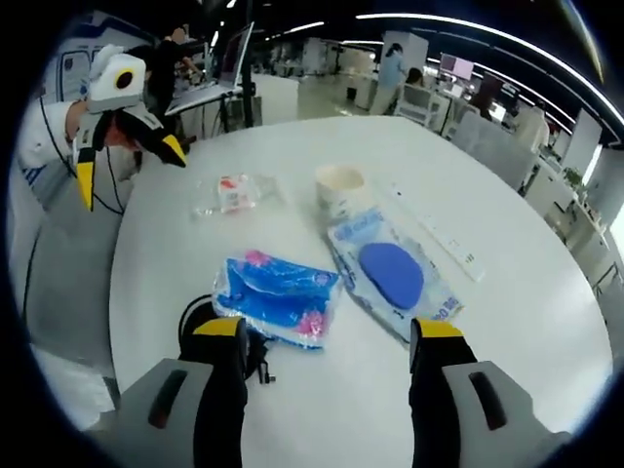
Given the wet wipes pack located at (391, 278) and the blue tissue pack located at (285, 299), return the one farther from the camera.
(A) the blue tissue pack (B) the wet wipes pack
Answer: (B) the wet wipes pack
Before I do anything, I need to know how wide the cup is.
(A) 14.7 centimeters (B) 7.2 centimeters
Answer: (B) 7.2 centimeters
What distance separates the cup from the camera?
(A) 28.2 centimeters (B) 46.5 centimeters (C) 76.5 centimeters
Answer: (A) 28.2 centimeters
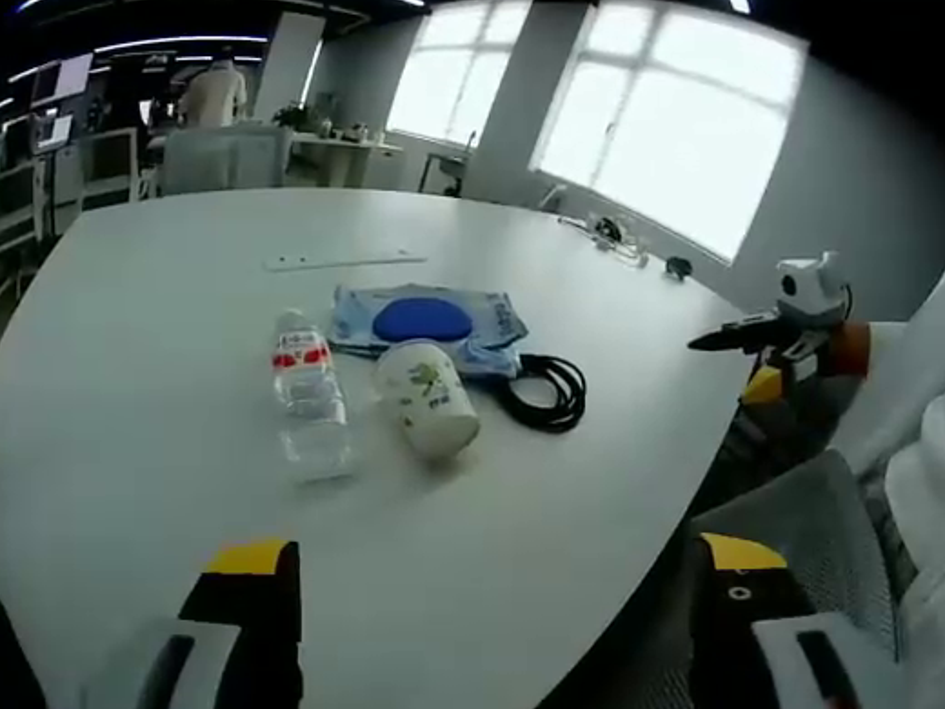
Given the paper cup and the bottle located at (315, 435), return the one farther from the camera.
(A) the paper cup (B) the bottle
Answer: (A) the paper cup
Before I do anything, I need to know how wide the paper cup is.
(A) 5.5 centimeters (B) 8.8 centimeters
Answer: (A) 5.5 centimeters
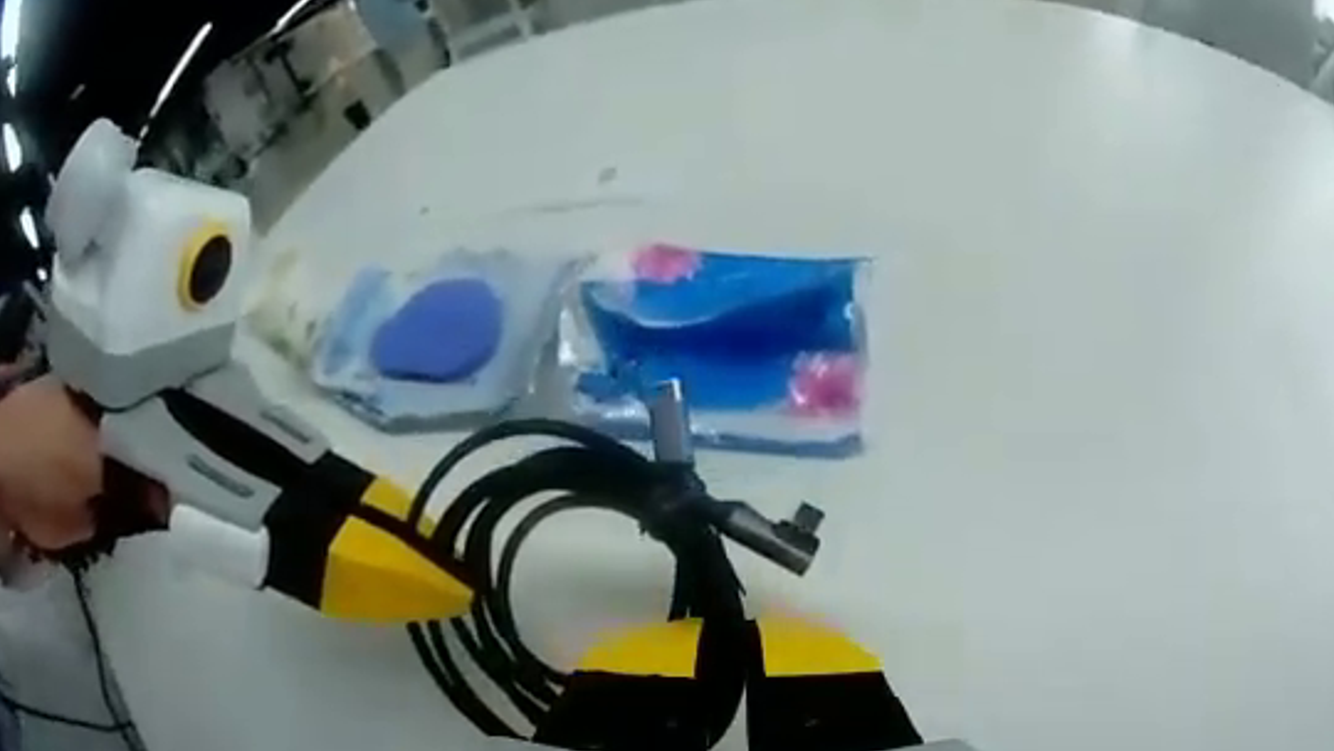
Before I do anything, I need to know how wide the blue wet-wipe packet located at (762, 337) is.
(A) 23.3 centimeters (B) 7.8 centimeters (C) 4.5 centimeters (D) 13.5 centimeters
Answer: (D) 13.5 centimeters
